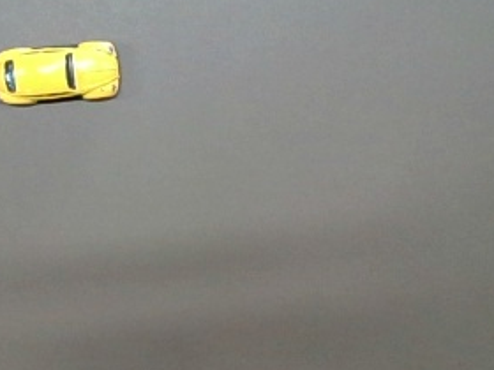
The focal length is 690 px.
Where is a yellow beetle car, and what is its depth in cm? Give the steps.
Pixel: (22, 76)
Edges: (51, 49), (54, 100)
Size in the image = √((54 - 51)² + (100 - 49)²) = 51 px
True size ≈ 4.1 cm
Depth = focal length · true size / size in the image = 690 · 4.1 / 51 = 55.5 cm
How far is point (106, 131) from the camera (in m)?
0.59
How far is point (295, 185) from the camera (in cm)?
59.9
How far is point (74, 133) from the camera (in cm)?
59.1
